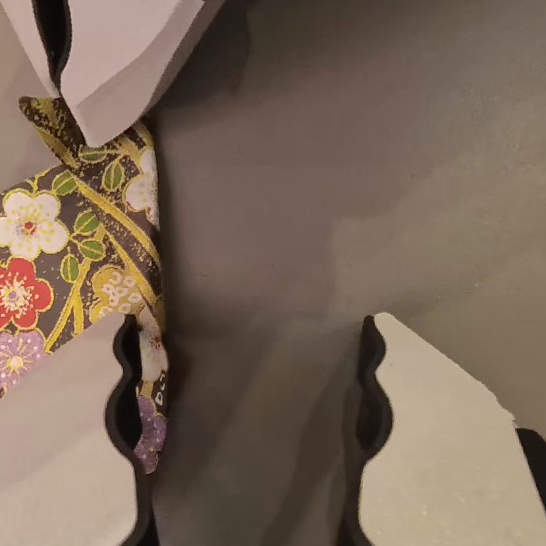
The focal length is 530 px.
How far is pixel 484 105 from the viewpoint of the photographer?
15.8 cm

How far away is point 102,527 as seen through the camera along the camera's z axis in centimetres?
6.7

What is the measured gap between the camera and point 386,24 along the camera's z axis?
160 mm

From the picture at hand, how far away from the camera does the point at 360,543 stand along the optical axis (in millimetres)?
66

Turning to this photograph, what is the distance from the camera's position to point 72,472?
0.076 meters

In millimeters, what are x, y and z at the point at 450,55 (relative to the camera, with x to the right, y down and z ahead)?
(47, -57, 159)

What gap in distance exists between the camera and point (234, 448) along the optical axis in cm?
14.2

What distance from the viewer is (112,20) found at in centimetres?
11.0

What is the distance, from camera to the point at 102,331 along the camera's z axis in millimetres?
114

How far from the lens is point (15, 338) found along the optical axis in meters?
0.142
